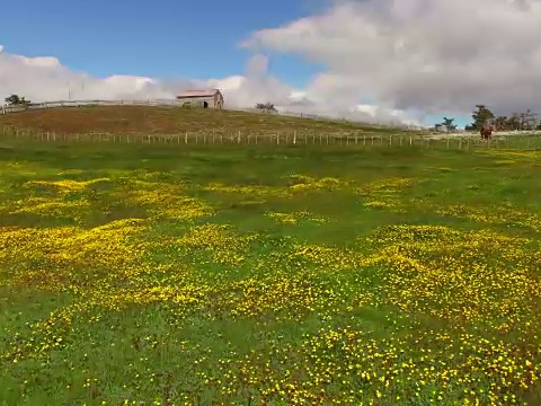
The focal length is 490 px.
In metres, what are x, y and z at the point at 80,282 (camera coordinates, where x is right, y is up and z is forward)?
(-8.61, -3.60, 22.11)

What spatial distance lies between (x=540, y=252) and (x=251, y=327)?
16310mm

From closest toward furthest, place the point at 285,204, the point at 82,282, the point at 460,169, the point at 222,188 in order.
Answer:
1. the point at 82,282
2. the point at 285,204
3. the point at 222,188
4. the point at 460,169

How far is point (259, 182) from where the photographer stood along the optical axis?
48270mm

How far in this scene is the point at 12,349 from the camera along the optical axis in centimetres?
1656

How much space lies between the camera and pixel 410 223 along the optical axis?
3142 centimetres

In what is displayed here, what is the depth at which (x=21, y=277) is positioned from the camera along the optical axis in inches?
893

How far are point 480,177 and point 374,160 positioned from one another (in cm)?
1686

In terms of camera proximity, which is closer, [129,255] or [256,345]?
[256,345]

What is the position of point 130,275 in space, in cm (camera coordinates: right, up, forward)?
(-657, -340, 2287)

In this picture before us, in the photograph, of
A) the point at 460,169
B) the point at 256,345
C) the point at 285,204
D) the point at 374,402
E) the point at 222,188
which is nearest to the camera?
the point at 374,402

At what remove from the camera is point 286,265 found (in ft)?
78.4

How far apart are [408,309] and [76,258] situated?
54.4ft

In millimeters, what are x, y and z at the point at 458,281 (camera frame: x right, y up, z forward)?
(8223, -3434, 21687)

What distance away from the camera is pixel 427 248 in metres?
26.1

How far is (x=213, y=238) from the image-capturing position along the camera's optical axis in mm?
28303

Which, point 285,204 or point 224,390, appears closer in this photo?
point 224,390

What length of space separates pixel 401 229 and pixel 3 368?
2215 cm

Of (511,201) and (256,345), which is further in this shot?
(511,201)

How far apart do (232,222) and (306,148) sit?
151 ft

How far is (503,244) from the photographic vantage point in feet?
87.3

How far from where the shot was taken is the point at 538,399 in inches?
534

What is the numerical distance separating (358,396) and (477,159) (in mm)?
55877
